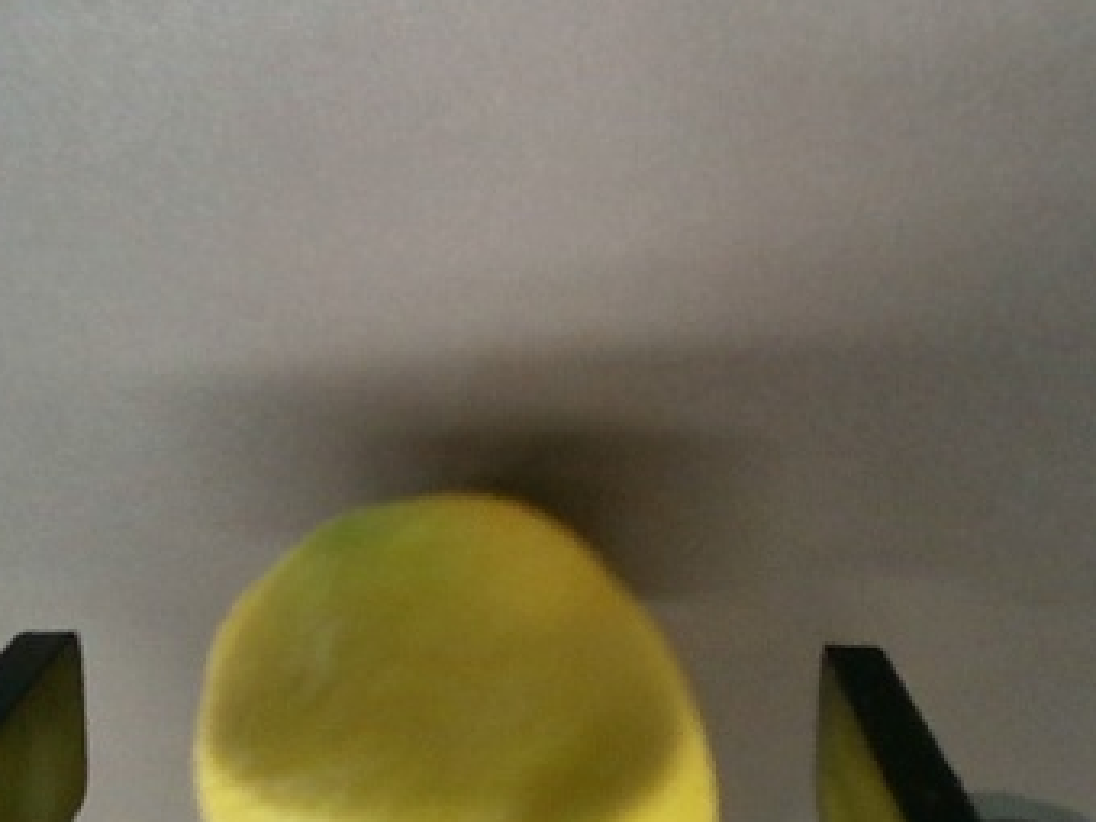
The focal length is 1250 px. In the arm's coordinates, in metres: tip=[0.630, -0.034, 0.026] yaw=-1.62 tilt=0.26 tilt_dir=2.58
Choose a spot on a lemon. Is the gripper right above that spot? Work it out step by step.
Lemon: at (452, 775)
Where the gripper would land: (453, 705)
Offset right in the picture ≈ 0.005 m
Offset up in the picture ≈ 0.012 m (measured parallel to the ground, though from here the point appears below the landing spot)
Picture right, in the arm's axes = (cos(yaw), sin(yaw)) = (cos(-1.62), sin(-1.62)) = (-0.049, -0.999)
Picture up, in the arm's axes = (-sin(yaw), cos(yaw)) = (0.999, -0.049)
Move = offset right × picture right + offset up × picture up = 0.005 × (-0.049, -0.999) + 0.012 × (0.999, -0.049) = (0.012, -0.006) m
Goal = tip + move = (0.630, -0.034) + (0.012, -0.006) = (0.642, -0.040) m
Distance to move = √(0.012² + (-0.006)²) = 0.013 m
Lined up (within 0.02 m)? 0.013 < 0.02, so yes
